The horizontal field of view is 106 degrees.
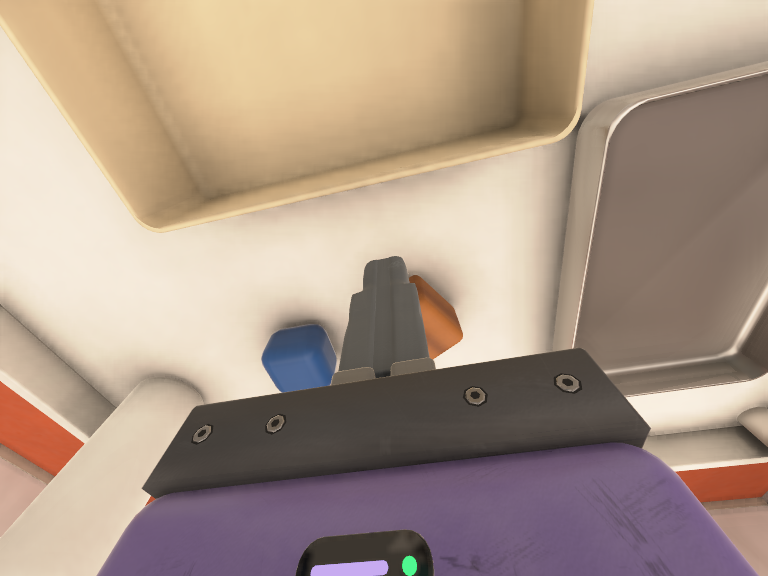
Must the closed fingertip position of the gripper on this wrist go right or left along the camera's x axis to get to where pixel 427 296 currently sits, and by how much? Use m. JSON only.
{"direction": "right", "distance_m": 0.027}

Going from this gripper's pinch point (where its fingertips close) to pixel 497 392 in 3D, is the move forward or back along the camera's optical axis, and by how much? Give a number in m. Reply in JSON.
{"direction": "back", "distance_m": 0.096}

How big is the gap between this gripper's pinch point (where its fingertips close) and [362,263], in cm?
6.5

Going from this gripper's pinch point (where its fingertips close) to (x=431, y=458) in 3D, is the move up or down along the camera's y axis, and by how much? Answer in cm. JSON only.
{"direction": "down", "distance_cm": 3.4}

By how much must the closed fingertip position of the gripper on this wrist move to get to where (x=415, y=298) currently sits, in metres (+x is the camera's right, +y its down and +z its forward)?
(0.009, 0.008, -0.044)

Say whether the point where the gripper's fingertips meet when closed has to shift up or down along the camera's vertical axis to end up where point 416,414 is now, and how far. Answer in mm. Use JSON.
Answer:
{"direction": "down", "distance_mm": 29}

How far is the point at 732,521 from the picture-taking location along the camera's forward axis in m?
2.027

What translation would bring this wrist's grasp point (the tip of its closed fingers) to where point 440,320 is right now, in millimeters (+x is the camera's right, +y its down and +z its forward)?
(35, 25, 39)

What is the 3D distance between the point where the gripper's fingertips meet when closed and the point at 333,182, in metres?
0.056

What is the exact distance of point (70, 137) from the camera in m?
0.170

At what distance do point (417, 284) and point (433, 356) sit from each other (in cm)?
5.4

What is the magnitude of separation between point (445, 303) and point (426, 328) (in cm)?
3.3

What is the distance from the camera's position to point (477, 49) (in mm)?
146

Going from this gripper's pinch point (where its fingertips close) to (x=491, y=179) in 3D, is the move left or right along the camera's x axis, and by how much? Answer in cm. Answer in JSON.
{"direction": "right", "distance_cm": 6.5}

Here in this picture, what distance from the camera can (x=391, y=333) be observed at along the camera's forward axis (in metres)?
0.094

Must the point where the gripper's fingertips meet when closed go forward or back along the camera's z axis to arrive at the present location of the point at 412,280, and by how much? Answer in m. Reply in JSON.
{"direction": "forward", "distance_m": 0.055}

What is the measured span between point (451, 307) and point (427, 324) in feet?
0.127

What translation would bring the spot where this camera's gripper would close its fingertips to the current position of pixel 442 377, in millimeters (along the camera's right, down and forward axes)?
(10, 24, -90)

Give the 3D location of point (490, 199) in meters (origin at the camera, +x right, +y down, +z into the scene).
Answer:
(0.070, -0.058, 0.189)

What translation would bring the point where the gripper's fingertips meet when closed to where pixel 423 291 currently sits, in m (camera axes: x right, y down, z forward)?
(0.024, 0.006, 0.043)
